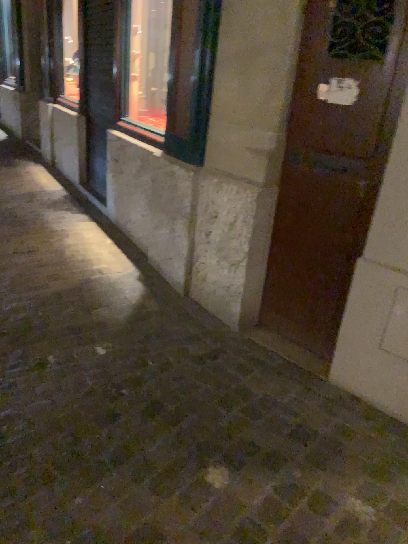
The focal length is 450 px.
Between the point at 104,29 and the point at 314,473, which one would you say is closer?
the point at 314,473

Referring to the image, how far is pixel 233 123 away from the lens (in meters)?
2.30

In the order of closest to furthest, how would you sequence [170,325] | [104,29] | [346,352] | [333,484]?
[333,484], [346,352], [170,325], [104,29]

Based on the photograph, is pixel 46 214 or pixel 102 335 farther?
pixel 46 214

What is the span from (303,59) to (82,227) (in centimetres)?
235

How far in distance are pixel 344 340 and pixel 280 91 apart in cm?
115

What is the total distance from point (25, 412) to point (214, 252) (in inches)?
49.0

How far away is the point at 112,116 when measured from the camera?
3.76 m

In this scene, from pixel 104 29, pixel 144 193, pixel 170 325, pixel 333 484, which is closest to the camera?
pixel 333 484

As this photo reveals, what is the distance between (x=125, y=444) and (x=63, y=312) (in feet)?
3.38

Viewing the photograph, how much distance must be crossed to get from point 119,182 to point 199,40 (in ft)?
5.18

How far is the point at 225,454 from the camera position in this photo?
5.47ft

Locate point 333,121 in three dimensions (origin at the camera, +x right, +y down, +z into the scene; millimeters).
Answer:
(567, -630, 1961)

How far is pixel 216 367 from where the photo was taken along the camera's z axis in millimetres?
2148

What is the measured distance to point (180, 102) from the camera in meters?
2.60

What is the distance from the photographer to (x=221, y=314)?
2.54 metres

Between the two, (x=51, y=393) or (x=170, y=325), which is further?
(x=170, y=325)

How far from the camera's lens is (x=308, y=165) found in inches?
82.9

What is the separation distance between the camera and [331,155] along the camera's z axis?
6.57ft

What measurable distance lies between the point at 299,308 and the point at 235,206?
619 mm

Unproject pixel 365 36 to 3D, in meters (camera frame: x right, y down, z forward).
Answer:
(0.64, -0.91, 1.79)

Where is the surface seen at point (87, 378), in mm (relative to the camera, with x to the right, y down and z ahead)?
(-514, 497, 1998)

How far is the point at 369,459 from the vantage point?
1698 mm
